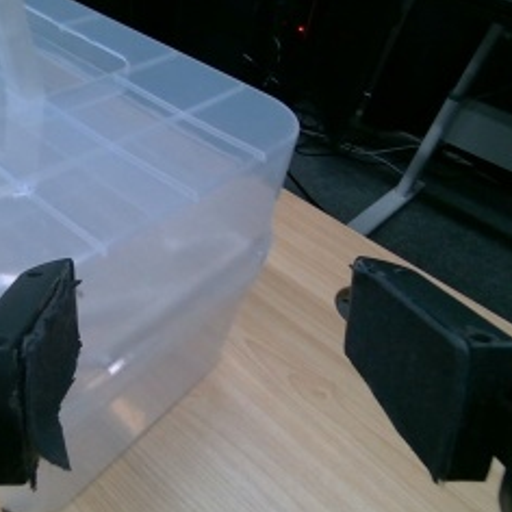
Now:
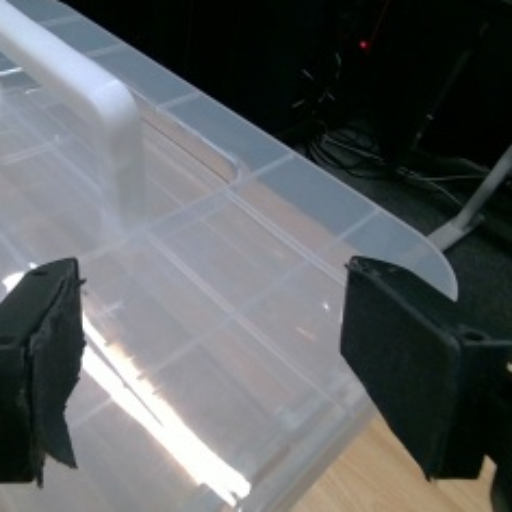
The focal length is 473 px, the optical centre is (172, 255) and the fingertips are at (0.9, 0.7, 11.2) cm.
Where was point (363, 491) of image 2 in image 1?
[277, 365]
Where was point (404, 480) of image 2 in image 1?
[319, 358]
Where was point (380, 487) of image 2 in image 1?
[295, 363]
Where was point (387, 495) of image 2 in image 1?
[301, 369]
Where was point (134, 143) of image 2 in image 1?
[16, 7]
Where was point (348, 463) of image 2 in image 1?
[265, 345]
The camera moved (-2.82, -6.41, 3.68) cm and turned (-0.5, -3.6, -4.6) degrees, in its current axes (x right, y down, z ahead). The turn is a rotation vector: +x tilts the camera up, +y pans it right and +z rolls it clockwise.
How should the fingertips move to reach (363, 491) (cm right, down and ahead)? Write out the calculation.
Same point in image 1: (277, 365)
Lens distortion: small
Corrected for the turn = (277, 365) rotated by (0.5, 3.6, 4.6) degrees = (299, 372)
Parallax in y = 372 − 491 = -119 px
Pixels from centre = 372 − 255 = 117 px
Depth = (focal length × move down − pixels from centre × move ahead) ÷ parallax = (473 × (-6.41) − 117 × 3.68) ÷ (-119) = (-3031.93 − 430.56) ÷ (-119) = -3462.49 ÷ (-119) = 29.1 cm
Right of the camera = (x − centre x) × depth ÷ focal length = (363 − 172) × 29.1 ÷ 473 = 11.8 cm
Down from the camera = (y − centre y) × depth ÷ focal length = (491 − 255) × 29.1 ÷ 473 = 14.5 cm
Offset = (right, down, depth) − fingertips = (11.8, 14.5, 29.1) − (0.9, 0.7, 11.2) = (10.9, 13.8, 17.9) cm
Between the fingers? no
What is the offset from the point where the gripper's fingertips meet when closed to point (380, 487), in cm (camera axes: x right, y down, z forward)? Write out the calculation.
Same point in image 1: (295, 363)
Lens distortion: small
Corrected for the turn = (295, 363) rotated by (0.5, 3.6, 4.6) degrees = (318, 371)
Parallax in y = 371 − 487 = -116 px
Pixels from centre = 371 − 255 = 116 px
Depth = (focal length × move down − pixels from centre × move ahead) ÷ parallax = (473 × (-6.41) − 116 × 3.68) ÷ (-116) = (-3031.93 − 426.88) ÷ (-116) = -3458.81 ÷ (-116) = 29.8 cm
Right of the camera = (x − centre x) × depth ÷ focal length = (380 − 172) × 29.8 ÷ 473 = 13.1 cm
Down from the camera = (y − centre y) × depth ÷ focal length = (487 − 255) × 29.8 ÷ 473 = 14.6 cm
Offset = (right, down, depth) − fingertips = (13.1, 14.6, 29.8) − (0.9, 0.7, 11.2) = (12.2, 13.9, 18.6) cm
Between the fingers? no
